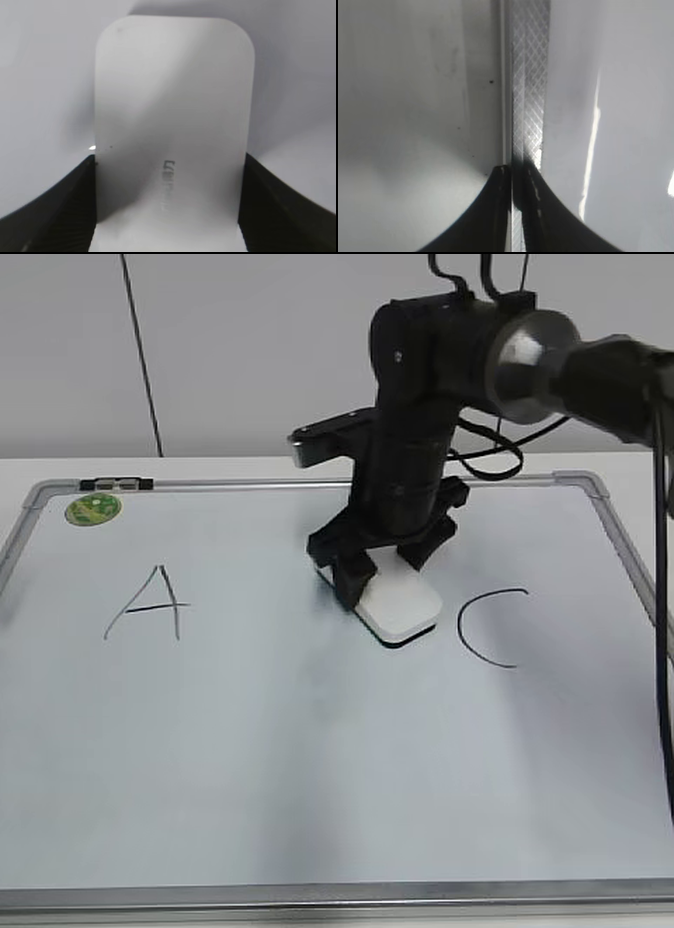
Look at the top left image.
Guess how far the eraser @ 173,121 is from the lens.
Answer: 3.9 in
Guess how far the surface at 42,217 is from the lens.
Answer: 2.8 in
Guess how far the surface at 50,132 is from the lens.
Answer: 6.0 in
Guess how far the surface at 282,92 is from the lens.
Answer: 5.4 in
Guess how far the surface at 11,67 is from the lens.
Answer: 5.7 in
